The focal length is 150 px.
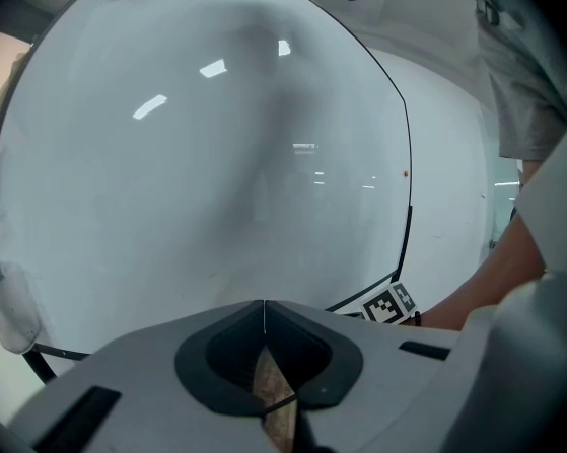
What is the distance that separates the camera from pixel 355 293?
427 mm

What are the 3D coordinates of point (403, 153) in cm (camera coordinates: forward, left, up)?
(52.2, -50.5, 30.0)

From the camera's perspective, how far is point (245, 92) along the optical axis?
0.165m

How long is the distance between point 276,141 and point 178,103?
5.43 inches

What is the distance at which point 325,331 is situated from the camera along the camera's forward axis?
64 millimetres

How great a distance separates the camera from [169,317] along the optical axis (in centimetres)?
15.6

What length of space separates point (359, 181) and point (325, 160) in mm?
128

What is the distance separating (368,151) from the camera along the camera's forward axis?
34.9 centimetres

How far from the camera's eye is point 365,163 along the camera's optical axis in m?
0.344

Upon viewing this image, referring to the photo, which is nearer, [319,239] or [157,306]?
[157,306]

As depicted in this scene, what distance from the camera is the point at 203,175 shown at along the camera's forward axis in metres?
0.159

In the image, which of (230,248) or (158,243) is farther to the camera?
(230,248)

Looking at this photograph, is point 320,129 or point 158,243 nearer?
point 158,243

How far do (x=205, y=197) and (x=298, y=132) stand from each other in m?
0.176

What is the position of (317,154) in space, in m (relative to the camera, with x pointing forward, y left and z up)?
(0.251, -0.062, 0.126)

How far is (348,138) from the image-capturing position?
0.295 m

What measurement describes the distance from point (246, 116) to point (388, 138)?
19.62 inches

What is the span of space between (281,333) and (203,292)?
0.474ft

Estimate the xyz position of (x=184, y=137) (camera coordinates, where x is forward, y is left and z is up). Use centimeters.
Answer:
(13.8, 11.1, 10.2)

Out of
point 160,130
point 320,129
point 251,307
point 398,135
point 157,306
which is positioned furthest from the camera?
point 398,135

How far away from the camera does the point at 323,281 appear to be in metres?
0.318

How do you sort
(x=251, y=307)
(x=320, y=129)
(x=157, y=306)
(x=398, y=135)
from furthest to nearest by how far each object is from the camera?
(x=398, y=135) → (x=320, y=129) → (x=157, y=306) → (x=251, y=307)

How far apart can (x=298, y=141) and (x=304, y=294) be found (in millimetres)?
280
